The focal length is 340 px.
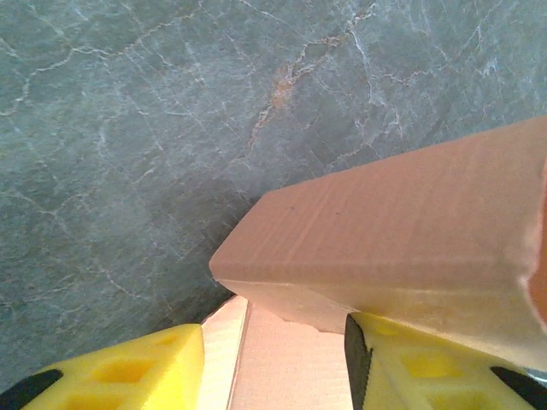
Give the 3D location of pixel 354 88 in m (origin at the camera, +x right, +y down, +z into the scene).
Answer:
(0.046, -0.064, 0.183)

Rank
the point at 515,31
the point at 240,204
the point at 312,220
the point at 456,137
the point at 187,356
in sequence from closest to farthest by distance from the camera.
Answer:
the point at 187,356 → the point at 312,220 → the point at 240,204 → the point at 456,137 → the point at 515,31

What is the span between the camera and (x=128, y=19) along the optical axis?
120 millimetres

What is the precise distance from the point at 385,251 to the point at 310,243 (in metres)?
0.025

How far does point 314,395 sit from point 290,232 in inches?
4.06

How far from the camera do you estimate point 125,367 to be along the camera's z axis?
0.065m

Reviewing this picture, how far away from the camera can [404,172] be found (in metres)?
0.084

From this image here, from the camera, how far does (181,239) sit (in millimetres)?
134

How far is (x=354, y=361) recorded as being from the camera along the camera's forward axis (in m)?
0.078

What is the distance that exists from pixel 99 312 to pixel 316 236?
0.273 ft

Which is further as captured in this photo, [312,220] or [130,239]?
[130,239]

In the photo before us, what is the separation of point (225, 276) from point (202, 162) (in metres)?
0.047

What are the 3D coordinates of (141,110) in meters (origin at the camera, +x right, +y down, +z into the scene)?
(-0.047, -0.035, 0.124)

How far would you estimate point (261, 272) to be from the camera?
0.101 metres

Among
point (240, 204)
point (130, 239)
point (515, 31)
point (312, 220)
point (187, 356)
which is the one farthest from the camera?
point (515, 31)

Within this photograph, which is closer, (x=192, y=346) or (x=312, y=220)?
(x=192, y=346)

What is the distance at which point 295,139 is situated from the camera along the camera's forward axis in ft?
0.532

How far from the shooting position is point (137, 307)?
125 millimetres

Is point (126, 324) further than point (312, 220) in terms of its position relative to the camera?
Yes

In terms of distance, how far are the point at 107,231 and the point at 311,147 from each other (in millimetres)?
100

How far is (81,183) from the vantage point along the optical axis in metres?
0.114

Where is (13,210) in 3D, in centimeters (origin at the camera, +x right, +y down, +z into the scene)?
(-8.0, 0.1, 10.4)

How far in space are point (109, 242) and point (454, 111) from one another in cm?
23.7
